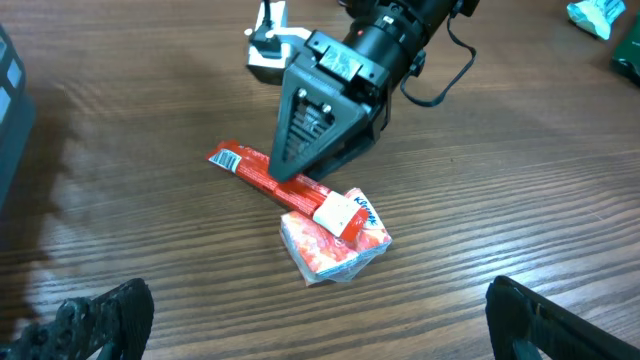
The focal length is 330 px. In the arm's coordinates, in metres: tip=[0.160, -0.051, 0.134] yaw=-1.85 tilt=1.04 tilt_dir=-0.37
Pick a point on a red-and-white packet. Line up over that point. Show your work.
Red-and-white packet: at (310, 198)
Spot straight below the gripper: (282, 349)
Error right in the image: about 0.013 m
Error up in the image: about 0.105 m
Image right, in the arm's axes = (cos(yaw), sin(yaw)) = (cos(-1.85), sin(-1.85)) = (-0.276, -0.961)
Image up, in the arm's axes = (-sin(yaw), cos(yaw)) = (0.961, -0.276)
Move = error right * image right + error up * image up = 0.013 * (-0.276, -0.961) + 0.105 * (0.961, -0.276) = (0.097, -0.041) m
Target = tip + move = (0.160, -0.051) + (0.097, -0.041) = (0.257, -0.092) m
Length of the move = sqrt(0.097^2 + (-0.041)^2) = 0.105 m
Already lined up (within 0.02 m)? 0.105 >= 0.02, so no
